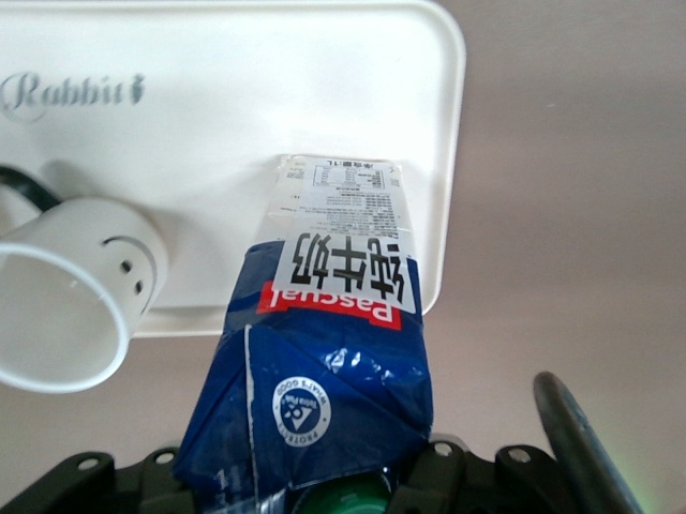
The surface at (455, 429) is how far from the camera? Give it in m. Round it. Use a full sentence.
Seen from the camera, the surface at (455, 429) lies at a depth of 0.40 m.
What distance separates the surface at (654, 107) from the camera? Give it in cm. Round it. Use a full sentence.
Seen from the camera, the surface at (654, 107) lies at a depth of 27 cm.
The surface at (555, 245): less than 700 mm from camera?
Yes
